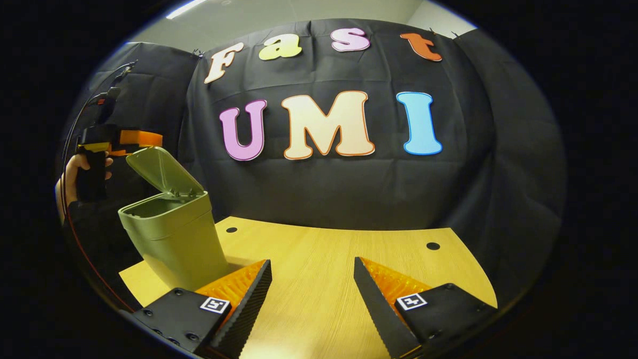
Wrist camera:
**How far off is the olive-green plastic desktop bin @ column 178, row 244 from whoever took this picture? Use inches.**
Close to 9in.

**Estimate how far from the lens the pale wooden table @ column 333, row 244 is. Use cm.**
Estimated at 59cm.

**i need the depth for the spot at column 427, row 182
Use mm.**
It's 604mm away.

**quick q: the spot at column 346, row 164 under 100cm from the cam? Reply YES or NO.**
YES.

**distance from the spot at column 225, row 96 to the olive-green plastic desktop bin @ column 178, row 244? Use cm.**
About 85cm, straight-line.

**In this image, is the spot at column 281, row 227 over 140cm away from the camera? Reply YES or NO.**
NO.

